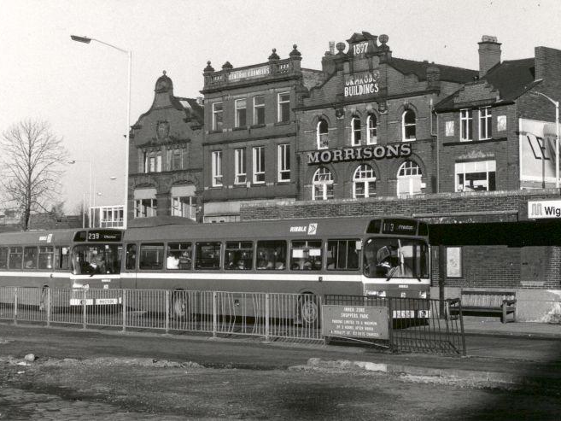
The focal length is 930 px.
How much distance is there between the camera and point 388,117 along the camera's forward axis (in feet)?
171

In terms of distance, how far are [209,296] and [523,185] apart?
25.6 m

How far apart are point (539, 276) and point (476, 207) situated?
139 inches

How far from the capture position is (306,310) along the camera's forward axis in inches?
834

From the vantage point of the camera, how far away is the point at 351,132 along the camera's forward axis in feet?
177

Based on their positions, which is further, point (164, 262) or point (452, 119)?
point (452, 119)

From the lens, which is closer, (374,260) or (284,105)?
(374,260)

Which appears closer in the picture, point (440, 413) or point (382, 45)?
point (440, 413)

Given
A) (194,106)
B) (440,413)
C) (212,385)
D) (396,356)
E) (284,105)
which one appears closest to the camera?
(440,413)

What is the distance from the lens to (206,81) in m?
63.1

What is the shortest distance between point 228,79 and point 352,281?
39014 mm

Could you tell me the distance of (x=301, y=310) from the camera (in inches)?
832

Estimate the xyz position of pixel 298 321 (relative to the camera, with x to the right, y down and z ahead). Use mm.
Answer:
(406, 2512, 21144)

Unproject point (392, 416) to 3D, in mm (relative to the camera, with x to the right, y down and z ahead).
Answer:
(1295, 2382, 10822)

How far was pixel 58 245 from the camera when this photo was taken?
33072mm

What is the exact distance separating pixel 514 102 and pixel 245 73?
791 inches

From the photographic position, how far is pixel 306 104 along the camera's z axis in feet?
185

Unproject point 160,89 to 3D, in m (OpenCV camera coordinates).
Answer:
(-8.69, -8.81, 67.82)

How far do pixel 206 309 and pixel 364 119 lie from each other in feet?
102

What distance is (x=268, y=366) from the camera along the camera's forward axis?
53.4ft

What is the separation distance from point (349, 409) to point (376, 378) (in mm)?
2893

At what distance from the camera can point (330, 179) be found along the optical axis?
180 ft

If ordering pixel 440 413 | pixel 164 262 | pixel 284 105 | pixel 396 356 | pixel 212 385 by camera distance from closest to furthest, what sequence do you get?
pixel 440 413 → pixel 212 385 → pixel 396 356 → pixel 164 262 → pixel 284 105
